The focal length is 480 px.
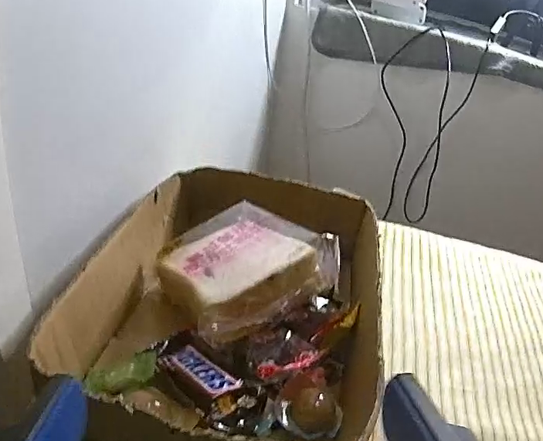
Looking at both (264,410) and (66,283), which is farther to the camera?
(66,283)

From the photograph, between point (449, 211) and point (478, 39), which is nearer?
point (478, 39)

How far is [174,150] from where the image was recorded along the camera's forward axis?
0.426m

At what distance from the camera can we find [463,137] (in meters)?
0.727

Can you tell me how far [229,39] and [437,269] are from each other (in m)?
0.326

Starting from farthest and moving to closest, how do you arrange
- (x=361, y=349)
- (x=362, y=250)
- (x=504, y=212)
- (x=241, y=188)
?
(x=504, y=212) > (x=241, y=188) > (x=362, y=250) > (x=361, y=349)

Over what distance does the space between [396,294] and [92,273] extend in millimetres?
247

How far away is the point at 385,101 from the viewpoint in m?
0.742

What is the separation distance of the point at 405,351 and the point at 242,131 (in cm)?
40.9

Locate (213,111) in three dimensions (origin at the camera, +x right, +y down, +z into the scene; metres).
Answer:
(-0.062, -0.120, 0.511)

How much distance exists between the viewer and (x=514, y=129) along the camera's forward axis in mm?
699

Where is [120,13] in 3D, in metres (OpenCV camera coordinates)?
(-0.095, -0.136, 0.278)

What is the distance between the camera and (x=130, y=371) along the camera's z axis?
25.0 centimetres

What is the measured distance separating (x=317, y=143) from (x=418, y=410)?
73.2cm

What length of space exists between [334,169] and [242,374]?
23.71 inches

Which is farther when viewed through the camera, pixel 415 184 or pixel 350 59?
pixel 415 184

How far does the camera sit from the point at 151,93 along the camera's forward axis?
0.355 meters

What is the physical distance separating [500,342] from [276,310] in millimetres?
208

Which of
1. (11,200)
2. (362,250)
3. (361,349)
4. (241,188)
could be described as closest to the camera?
(11,200)

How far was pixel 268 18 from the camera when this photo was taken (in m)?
0.633

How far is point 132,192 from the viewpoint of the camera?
359 millimetres

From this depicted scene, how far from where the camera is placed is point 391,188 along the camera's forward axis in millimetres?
804

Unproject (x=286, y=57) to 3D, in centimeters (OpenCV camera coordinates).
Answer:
(2.8, -26.5, 74.5)
